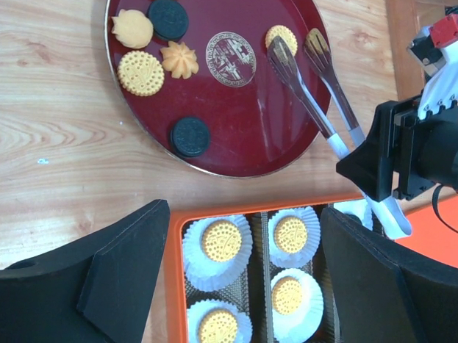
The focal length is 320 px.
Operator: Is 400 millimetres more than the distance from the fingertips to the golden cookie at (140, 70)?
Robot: Yes.
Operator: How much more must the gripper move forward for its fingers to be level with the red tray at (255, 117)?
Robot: 23.9 centimetres.
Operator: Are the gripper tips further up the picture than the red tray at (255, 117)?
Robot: No.
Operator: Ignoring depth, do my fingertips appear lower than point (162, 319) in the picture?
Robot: No.
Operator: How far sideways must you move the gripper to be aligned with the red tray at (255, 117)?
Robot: Right 1.0 centimetres.
